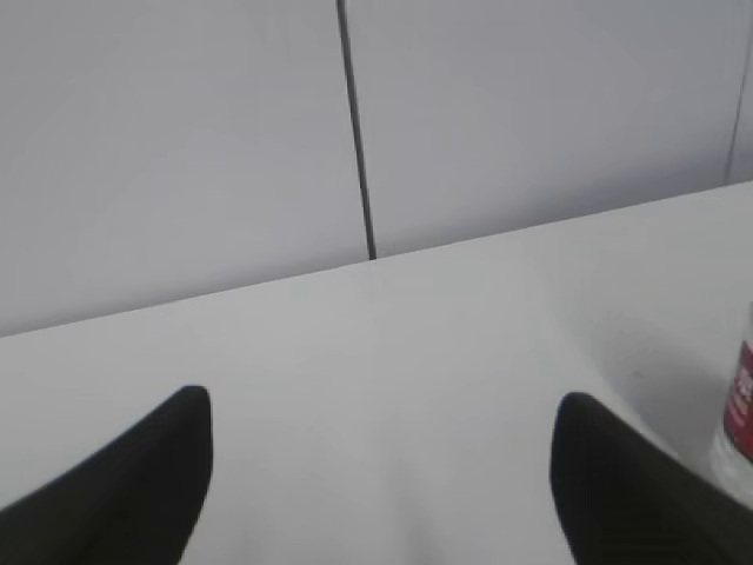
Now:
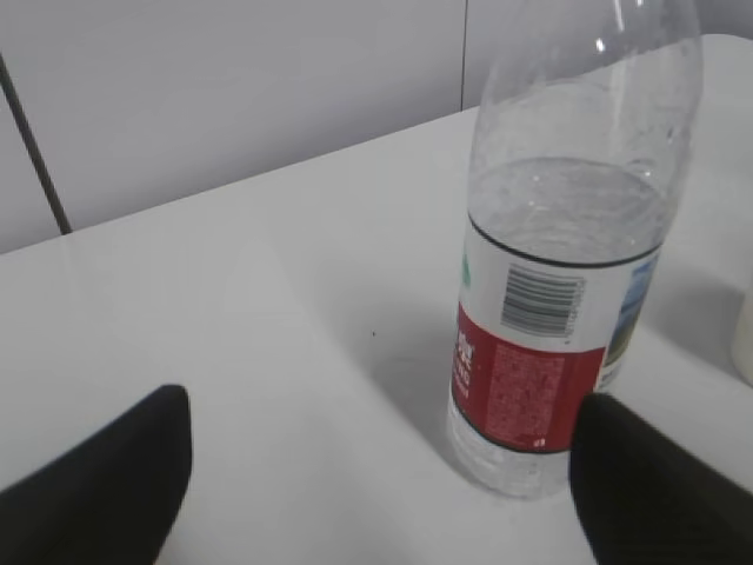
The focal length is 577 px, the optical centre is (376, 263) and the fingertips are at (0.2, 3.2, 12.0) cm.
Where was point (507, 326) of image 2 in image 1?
out of view
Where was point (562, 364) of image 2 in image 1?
out of view
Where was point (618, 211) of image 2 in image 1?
out of view
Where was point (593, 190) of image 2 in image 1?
out of view
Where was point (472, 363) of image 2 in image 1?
[751, 395]
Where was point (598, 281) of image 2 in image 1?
out of view
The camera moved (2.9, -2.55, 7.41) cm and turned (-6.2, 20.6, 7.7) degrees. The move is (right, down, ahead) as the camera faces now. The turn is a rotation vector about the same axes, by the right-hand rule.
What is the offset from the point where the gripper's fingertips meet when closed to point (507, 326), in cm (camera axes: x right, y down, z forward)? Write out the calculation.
In image 1: out of view, so can't triangulate
Depth: about 18.6 cm
Right of the camera = (x - centre x) * depth / focal length = (507 - 376) * 18.6 / 577 = 4.2 cm
Down from the camera = (y - centre y) * depth / focal length = (326 - 263) * 18.6 / 577 = 2.0 cm
Offset = (right, down, depth) - fingertips = (4.2, 2.0, 18.6) - (0.2, 3.2, 12.0) = (4.0, -1.2, 6.6) cm
Between the fingers? no
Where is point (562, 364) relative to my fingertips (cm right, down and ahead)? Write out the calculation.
In image 1: out of view, so can't triangulate
Depth: about 18.8 cm
Right of the camera = (x - centre x) * depth / focal length = (562 - 376) * 18.8 / 577 = 6.1 cm
Down from the camera = (y - centre y) * depth / focal length = (364 - 263) * 18.8 / 577 = 3.3 cm
Offset = (right, down, depth) - fingertips = (6.1, 3.3, 18.8) - (0.2, 3.2, 12.0) = (5.9, 0.1, 6.8) cm
Between the fingers? no
